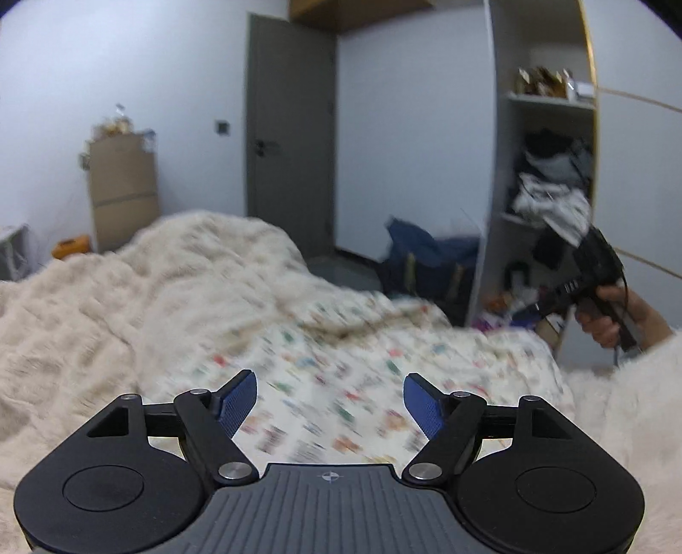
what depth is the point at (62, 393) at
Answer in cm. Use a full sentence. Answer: The camera depth at the point at (62, 393) is 39 centimetres.
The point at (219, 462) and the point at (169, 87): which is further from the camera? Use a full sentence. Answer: Of the pair the point at (219, 462) and the point at (169, 87), the one farther out is the point at (169, 87).
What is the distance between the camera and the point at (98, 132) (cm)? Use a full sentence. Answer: The distance from the camera to the point at (98, 132) comes out to 113 centimetres.
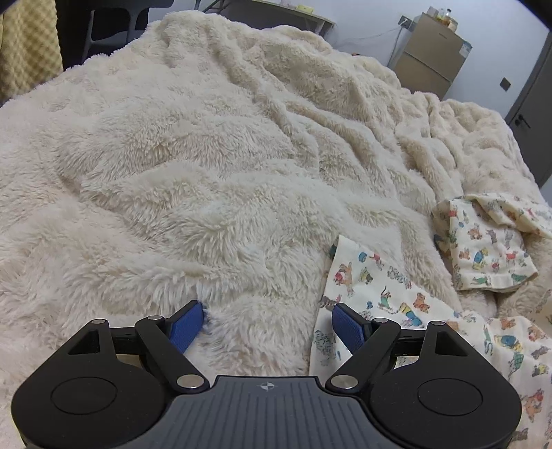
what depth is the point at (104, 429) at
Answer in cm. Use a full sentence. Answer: The camera depth at the point at (104, 429) is 4 centimetres.
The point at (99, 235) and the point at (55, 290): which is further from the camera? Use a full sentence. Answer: Of the pair the point at (99, 235) and the point at (55, 290), the one farther out is the point at (99, 235).
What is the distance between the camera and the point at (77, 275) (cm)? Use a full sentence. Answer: The distance from the camera to the point at (77, 275) comes out to 13 centimetres.
